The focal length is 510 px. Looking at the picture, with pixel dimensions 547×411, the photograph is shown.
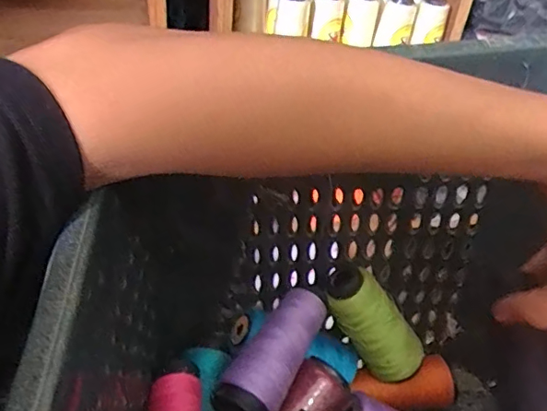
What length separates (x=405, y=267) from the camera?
17.80 inches

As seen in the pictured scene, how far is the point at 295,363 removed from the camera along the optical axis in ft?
1.255

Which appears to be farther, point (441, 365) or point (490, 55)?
point (441, 365)

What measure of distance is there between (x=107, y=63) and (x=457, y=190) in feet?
0.933

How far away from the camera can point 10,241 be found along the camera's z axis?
0.643 ft

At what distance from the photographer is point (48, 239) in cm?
20.5

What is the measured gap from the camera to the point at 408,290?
18.44 inches

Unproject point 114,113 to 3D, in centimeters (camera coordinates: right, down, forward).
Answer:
(-6.3, -3.7, 20.5)

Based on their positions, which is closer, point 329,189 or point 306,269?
point 329,189

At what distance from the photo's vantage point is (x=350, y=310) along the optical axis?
0.415m

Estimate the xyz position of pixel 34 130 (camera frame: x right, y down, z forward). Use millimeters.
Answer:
(-93, -29, 199)

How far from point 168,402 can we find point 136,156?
19.5 cm

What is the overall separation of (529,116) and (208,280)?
0.839ft

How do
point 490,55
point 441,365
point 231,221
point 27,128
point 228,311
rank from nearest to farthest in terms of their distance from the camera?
point 27,128 → point 490,55 → point 231,221 → point 228,311 → point 441,365

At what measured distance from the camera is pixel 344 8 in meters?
0.721

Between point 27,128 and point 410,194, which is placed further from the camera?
point 410,194

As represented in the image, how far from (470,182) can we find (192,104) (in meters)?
0.260

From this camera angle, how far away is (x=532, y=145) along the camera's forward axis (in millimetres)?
221

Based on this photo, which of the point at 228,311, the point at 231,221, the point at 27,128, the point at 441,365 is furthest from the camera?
the point at 441,365

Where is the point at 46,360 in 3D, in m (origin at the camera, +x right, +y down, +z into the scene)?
(-0.072, 0.050, 0.164)

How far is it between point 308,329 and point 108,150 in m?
0.243

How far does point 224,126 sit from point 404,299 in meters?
0.321

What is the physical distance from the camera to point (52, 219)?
0.206 metres
